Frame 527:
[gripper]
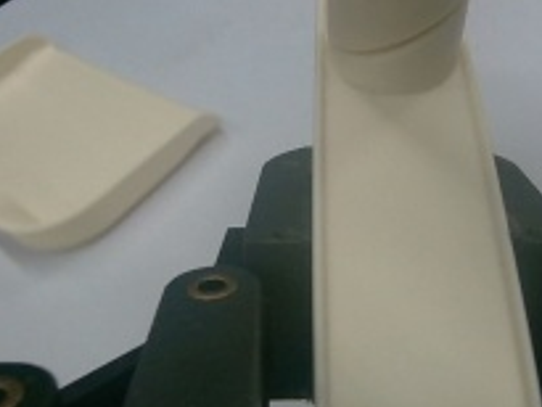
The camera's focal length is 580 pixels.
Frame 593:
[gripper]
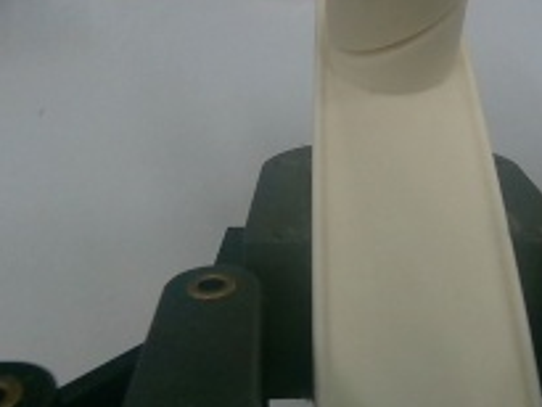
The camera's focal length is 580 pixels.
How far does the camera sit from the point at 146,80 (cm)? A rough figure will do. The depth is 28 centimetres.
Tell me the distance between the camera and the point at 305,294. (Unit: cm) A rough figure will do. Around 8 centimetres.
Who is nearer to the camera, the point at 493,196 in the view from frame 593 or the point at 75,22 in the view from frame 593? That would be the point at 493,196 in the view from frame 593.
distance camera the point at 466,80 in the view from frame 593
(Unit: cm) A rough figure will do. That's 9 centimetres.
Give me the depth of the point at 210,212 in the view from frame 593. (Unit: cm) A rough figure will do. Approximately 22 centimetres.
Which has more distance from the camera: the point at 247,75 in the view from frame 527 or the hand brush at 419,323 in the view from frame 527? It would be the point at 247,75 in the view from frame 527.
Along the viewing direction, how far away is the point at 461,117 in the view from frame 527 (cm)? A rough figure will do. Depth: 9 centimetres.
